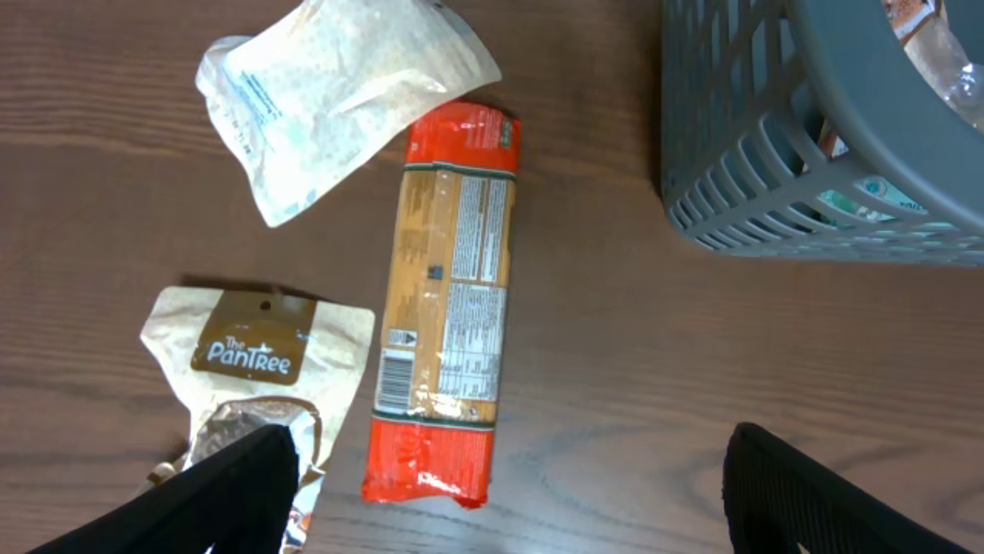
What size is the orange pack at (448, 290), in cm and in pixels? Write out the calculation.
True size ≈ 27.9 cm
Opposite edges: (424, 496), (470, 103)
Apparent size = sqrt((470 - 424)^2 + (496 - 103)^2) = 396 px
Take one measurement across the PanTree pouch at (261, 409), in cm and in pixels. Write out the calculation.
True size ≈ 11.9 cm
Opposite edges: (167, 376), (335, 435)
Apparent size = sqrt((335 - 167)^2 + (435 - 376)^2) = 178 px
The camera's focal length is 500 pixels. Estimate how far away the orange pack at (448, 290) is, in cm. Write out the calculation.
Distance from the camera = focal length * true size / apparent size = 500 * 27.9 / 396 = 35.2 cm
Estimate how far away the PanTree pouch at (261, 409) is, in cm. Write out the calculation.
Distance from the camera = focal length * true size / apparent size = 500 * 11.9 / 178 = 33.4 cm
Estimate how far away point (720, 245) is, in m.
0.342
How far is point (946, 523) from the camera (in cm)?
35.9
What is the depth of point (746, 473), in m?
0.086
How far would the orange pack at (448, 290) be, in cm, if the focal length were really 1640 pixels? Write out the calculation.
Distance from the camera = focal length * true size / apparent size = 1640 * 27.9 / 396 = 115.5 cm
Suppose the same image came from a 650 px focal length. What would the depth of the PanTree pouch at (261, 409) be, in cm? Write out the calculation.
Distance from the camera = focal length * true size / apparent size = 650 * 11.9 / 178 = 43.5 cm
